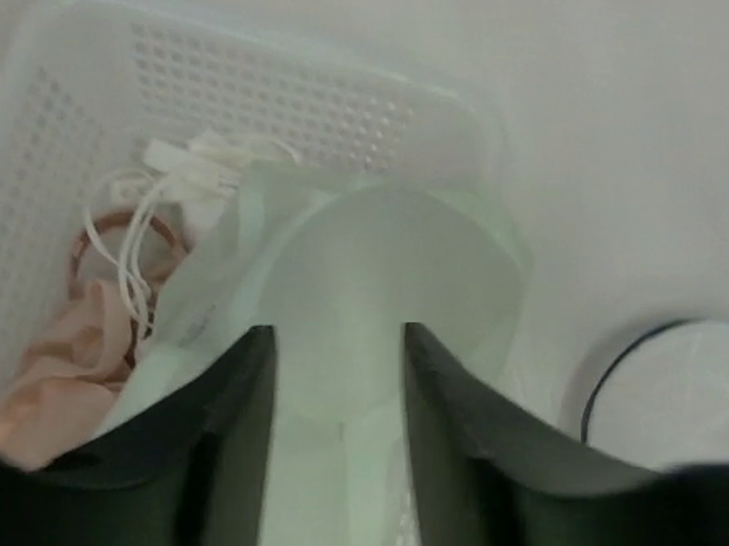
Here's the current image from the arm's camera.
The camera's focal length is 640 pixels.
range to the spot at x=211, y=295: 32.5 cm
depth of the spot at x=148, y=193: 39.1 cm
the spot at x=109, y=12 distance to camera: 33.0 cm
